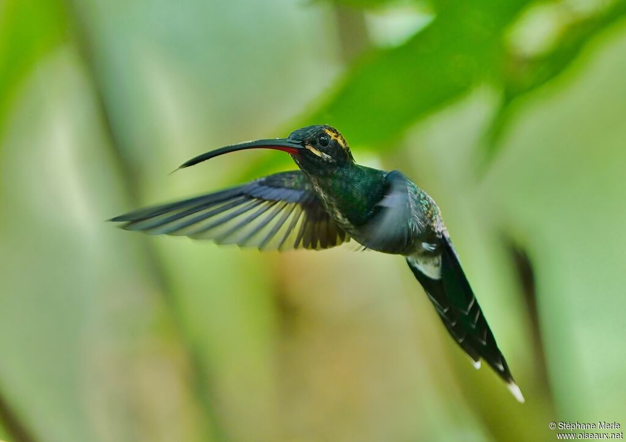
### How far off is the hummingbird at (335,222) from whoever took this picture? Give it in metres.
Depth: 0.26 metres.

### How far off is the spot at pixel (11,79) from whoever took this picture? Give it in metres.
Depth: 0.32 metres.

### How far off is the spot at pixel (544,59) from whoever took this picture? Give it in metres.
Depth: 0.26 metres.

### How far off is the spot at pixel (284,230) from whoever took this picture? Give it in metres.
Depth: 0.28 metres.

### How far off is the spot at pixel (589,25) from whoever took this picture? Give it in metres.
Depth: 0.26 metres.

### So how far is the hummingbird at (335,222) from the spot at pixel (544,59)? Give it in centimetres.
About 8 centimetres apart.

